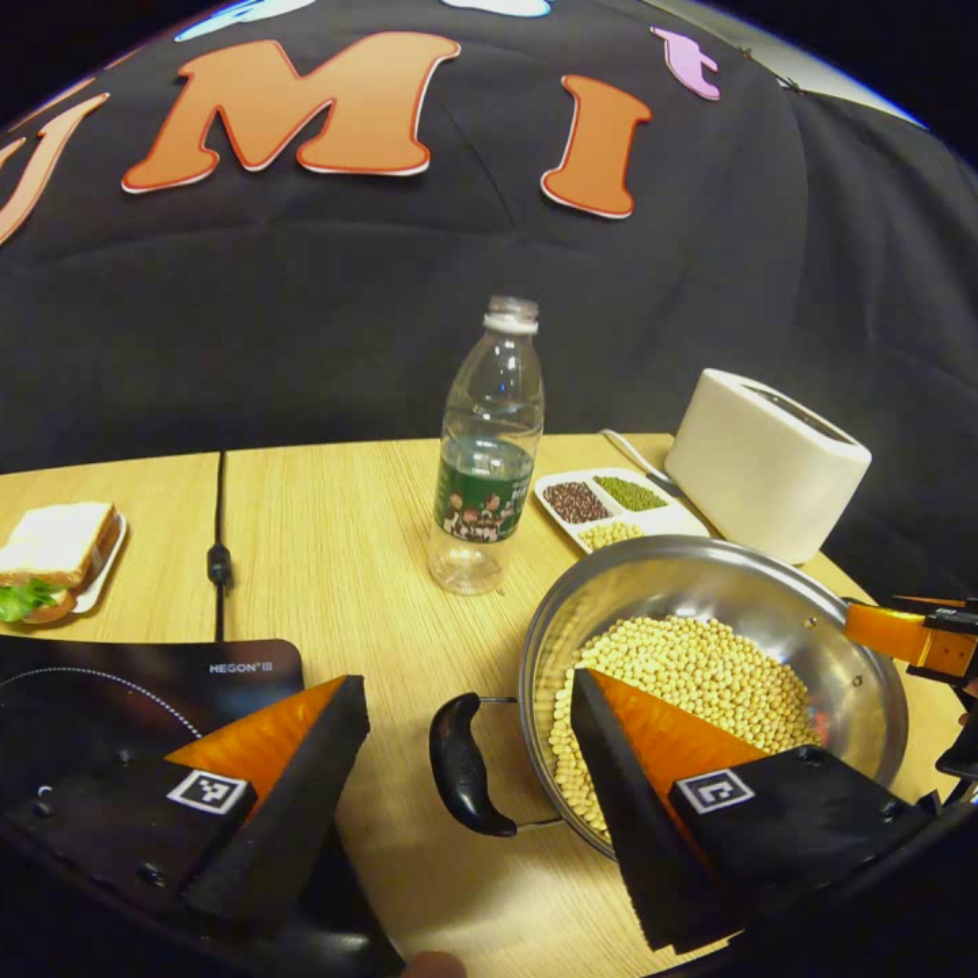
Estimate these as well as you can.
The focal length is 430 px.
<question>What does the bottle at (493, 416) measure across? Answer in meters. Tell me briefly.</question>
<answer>To fit around the bottle at (493, 416), the fingers should spread 0.052 m.</answer>
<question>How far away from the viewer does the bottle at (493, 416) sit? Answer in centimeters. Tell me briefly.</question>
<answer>The bottle at (493, 416) appears at a camera distance of 22.2 cm.</answer>
